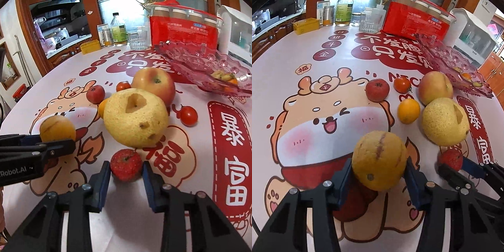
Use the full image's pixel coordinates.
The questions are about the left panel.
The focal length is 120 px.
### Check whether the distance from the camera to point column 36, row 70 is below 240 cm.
Yes

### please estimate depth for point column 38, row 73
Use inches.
~39.6 in

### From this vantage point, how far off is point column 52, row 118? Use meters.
~0.128 m

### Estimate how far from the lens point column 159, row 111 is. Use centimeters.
~11.0 cm

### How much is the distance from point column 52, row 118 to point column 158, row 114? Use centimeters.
~12.4 cm

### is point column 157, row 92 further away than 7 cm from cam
Yes

